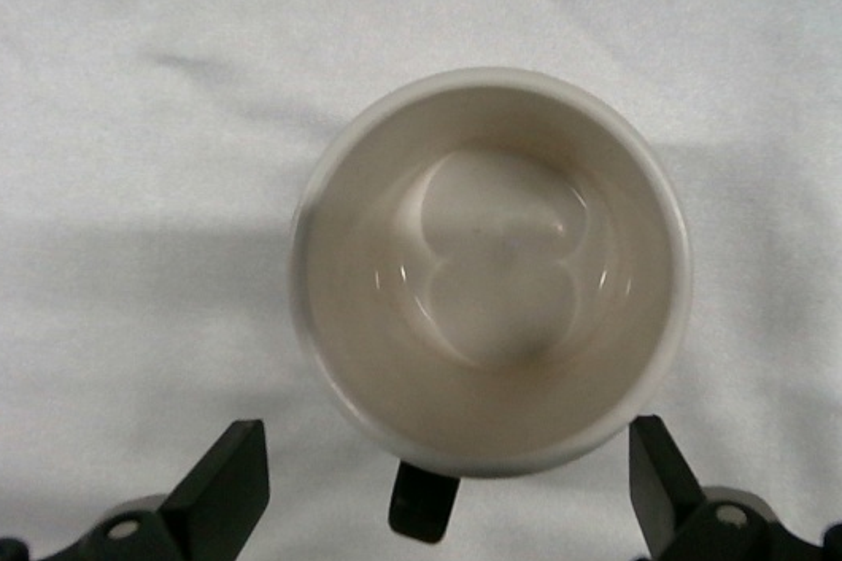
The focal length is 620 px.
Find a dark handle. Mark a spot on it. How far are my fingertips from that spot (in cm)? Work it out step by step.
Where the fingertips would meet: at (449, 426), depth ≈ 16.4 cm
Dark handle: at (423, 501), depth ≈ 17.0 cm
Forward = object depth − fingertip depth = 17.0 − 16.4 = 0.6 cm
Right of the fingertips ≈ -0.8 cm
Down from the fingertips ≈ 2.3 cm
Straight-line distance = √(forward² + right² + down²) = √(0.6² + (-0.8)² + 2.3²) = 2.5 cm
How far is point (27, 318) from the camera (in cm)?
23.5
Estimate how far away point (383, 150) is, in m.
0.194
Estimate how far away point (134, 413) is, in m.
0.230
